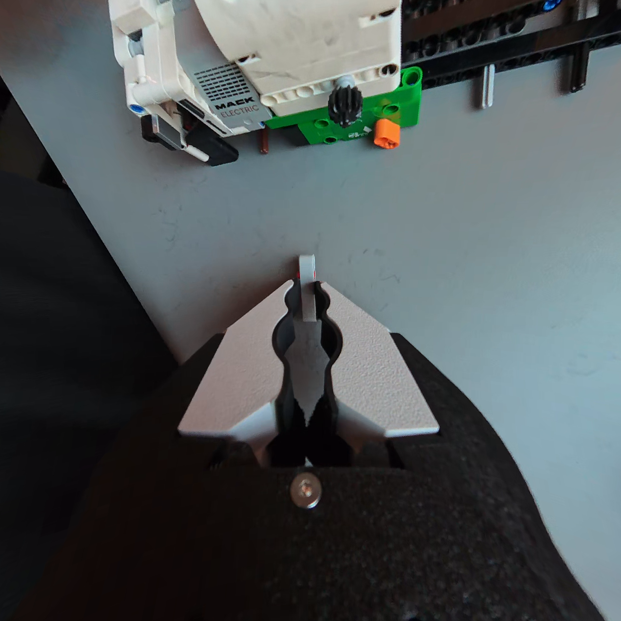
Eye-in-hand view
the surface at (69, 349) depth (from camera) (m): 0.164
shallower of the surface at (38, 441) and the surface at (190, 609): surface at (190, 609)
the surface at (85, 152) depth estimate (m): 0.208
